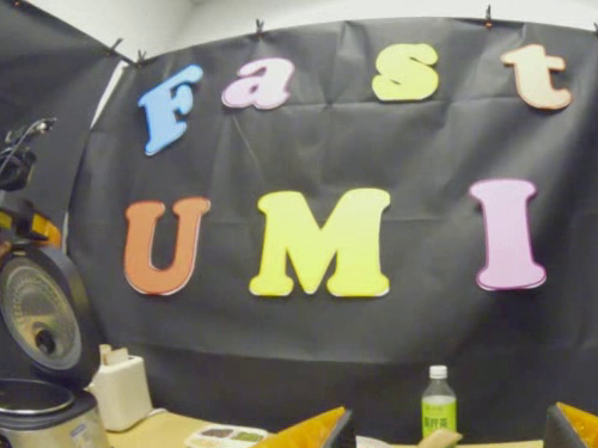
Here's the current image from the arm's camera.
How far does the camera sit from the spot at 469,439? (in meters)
0.697
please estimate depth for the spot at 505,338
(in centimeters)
74.0
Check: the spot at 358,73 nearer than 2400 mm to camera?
Yes.
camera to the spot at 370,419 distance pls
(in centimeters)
77.7
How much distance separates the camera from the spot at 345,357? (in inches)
33.2
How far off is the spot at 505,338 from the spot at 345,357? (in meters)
0.381
